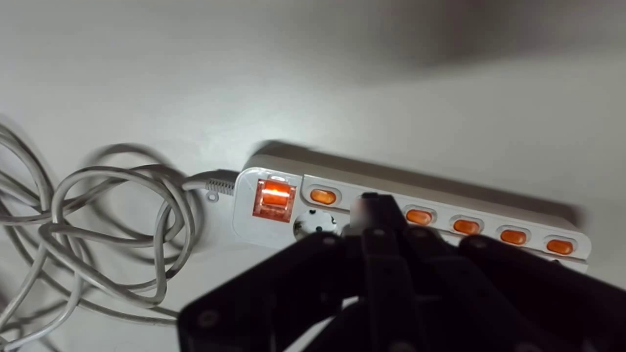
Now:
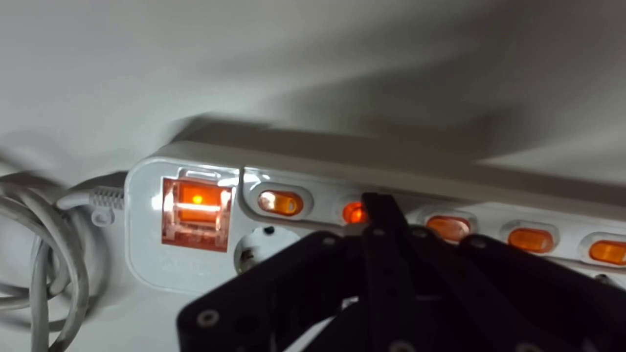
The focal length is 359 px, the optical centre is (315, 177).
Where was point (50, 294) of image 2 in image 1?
[164, 240]
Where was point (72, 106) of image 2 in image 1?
[199, 129]
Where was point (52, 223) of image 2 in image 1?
[180, 199]
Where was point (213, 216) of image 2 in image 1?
[284, 201]
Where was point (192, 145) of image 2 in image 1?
[272, 158]
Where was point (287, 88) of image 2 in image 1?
[331, 132]
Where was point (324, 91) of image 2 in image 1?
[353, 136]
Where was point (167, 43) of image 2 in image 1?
[264, 99]
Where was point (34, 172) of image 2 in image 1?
[167, 165]
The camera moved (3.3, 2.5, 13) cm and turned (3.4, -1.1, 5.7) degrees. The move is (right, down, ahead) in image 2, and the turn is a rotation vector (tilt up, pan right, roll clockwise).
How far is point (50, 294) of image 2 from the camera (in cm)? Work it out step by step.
Match in image 1: (164, 240)
Lens distortion: small
With the camera's turn undone = (164, 240) rotated by (-3.4, 1.1, -5.7) degrees = (178, 276)
Disparity in x = 178 - 50 = 128 px
Pixels from centre = 178 - 315 = -137 px
Depth = (focal length * move right - pixels from centre * move ahead) / disparity = (359 * 3.3 - (-137) * 13) / 128 = (1184.7 - (-1781)) / 128 = 2965.7 / 128 = 23.2 cm
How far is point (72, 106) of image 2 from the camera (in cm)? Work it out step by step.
Match in image 1: (199, 129)
Lens distortion: small
With the camera's turn undone = (199, 129) rotated by (-3.4, 1.1, -5.7) degrees = (204, 162)
Disparity in x = 204 - 72 = 132 px
Pixels from centre = 204 - 315 = -111 px
Depth = (focal length * move right - pixels from centre * move ahead) / disparity = (359 * 3.3 - (-111) * 13) / 132 = (1184.7 - (-1443)) / 132 = 2627.7 / 132 = 19.9 cm
